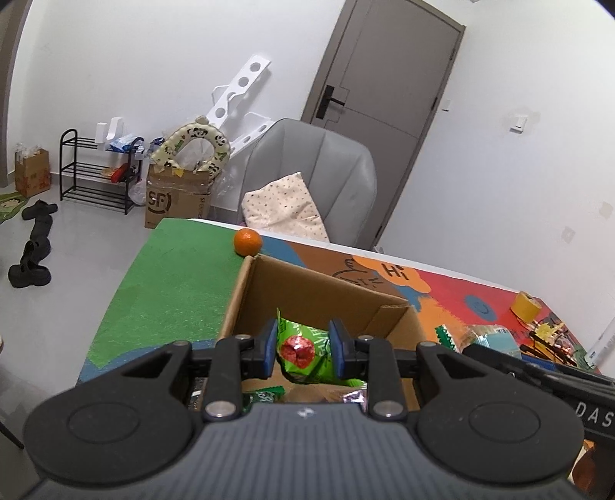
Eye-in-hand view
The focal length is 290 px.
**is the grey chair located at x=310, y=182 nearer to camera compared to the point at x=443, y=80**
Yes.

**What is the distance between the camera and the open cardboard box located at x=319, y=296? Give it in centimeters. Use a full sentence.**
The distance between the lens and the open cardboard box located at x=319, y=296 is 24.5 centimeters.

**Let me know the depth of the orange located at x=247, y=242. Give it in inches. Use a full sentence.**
The z-distance from the camera to the orange located at x=247, y=242 is 15.8 inches.

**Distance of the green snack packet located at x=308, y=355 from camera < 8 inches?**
Yes.

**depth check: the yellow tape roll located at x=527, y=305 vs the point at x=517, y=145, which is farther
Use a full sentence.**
In this photo, of the yellow tape roll located at x=527, y=305 and the point at x=517, y=145, the more distant one is the point at x=517, y=145.

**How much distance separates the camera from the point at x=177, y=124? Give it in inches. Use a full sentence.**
In camera coordinates, the point at x=177, y=124 has a depth of 61.3 inches.

